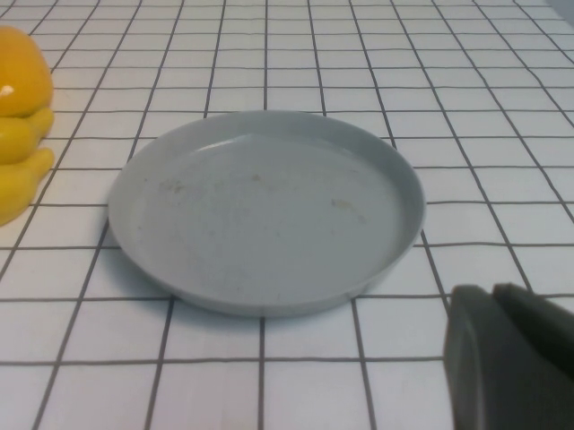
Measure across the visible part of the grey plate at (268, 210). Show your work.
Physical span ≈ 19.0 cm
Opposite edges: (108, 214), (424, 214)
Span in the image = 424 - 108 = 316 px
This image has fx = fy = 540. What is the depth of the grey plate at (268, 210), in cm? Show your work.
Depth = focal length × physical span / span in the image = 540 × 19.0 / 316 = 32.5 cm
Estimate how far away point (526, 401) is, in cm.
7.1
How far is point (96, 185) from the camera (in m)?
0.377
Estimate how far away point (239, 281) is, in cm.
30.7
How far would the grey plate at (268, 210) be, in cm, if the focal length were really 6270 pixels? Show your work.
Depth = focal length × physical span / span in the image = 6270 × 19.0 / 316 = 377.0 cm
